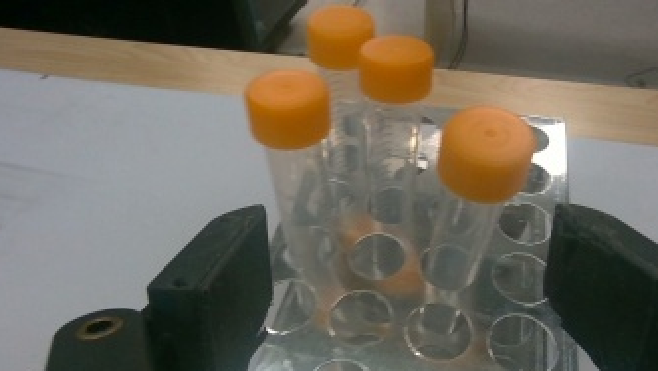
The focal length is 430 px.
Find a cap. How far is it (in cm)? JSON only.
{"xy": [286, 94], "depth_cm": 10.3}
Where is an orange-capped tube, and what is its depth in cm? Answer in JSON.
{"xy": [488, 147], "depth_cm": 9.1}
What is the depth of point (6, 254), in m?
0.247
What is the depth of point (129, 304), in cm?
22.3
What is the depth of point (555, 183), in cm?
16.2
